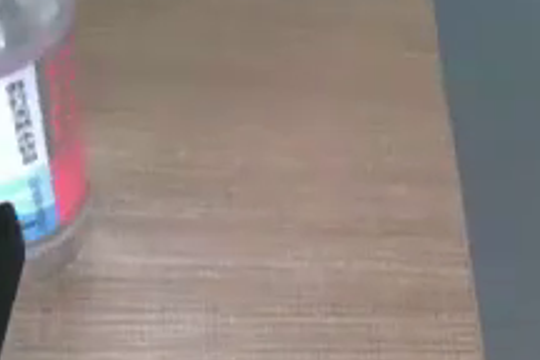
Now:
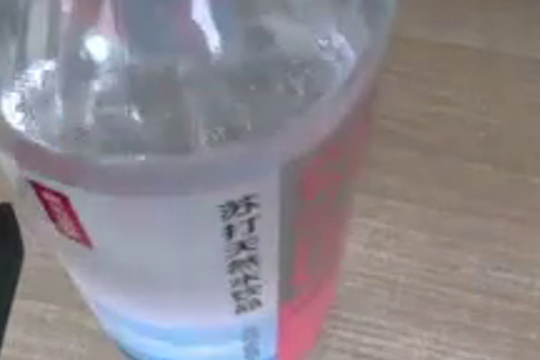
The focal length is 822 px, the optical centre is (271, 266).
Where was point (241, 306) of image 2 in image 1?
[26, 158]
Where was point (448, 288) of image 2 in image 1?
[171, 170]
